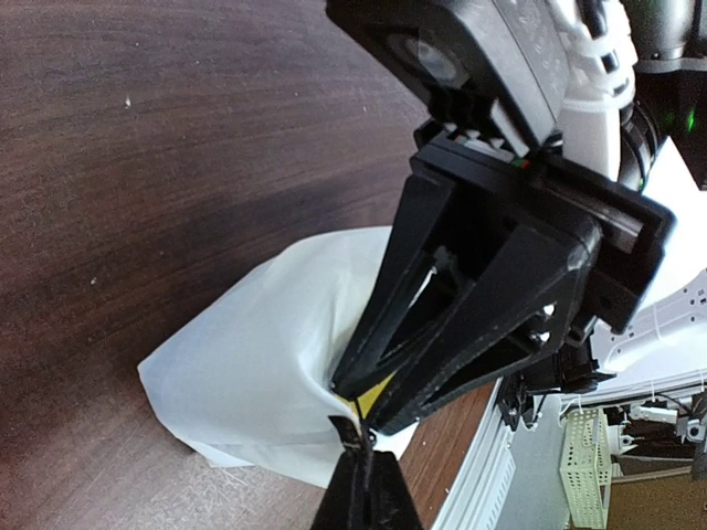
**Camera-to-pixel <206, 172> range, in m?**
0.216

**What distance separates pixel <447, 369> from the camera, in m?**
0.099

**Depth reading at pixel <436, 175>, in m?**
0.119

